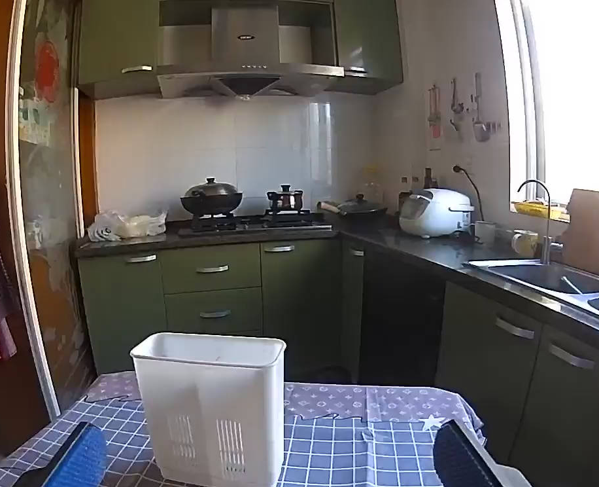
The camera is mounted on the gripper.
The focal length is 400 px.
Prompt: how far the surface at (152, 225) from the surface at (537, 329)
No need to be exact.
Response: 6 feet

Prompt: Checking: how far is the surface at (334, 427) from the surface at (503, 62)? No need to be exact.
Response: 6 feet

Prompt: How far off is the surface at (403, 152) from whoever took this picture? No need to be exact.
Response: 8 feet

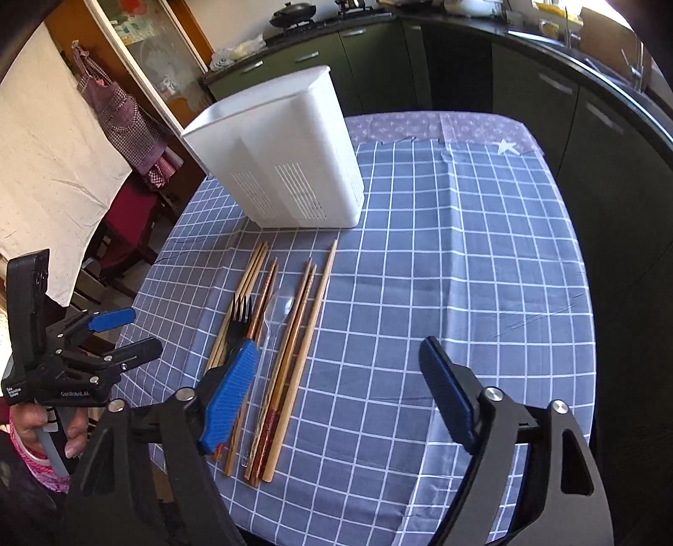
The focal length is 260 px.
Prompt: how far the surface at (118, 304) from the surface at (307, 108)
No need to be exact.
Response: 7 feet

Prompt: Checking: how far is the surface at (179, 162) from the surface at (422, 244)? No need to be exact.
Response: 4 feet

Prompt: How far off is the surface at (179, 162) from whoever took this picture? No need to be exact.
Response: 4 feet

